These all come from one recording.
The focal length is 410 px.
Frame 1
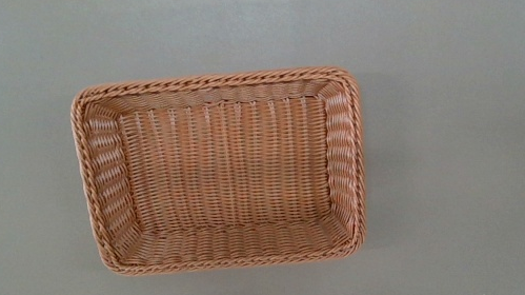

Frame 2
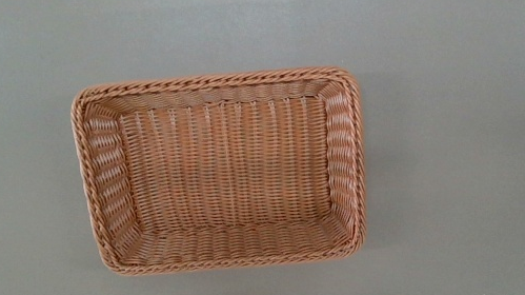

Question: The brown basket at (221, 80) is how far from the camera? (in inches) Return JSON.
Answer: {"result_in": 18.7}

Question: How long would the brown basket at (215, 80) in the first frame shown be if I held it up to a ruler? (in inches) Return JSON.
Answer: {"result_in": 13.5}

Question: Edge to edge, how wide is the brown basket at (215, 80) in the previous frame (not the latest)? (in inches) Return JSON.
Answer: {"result_in": 9.5}

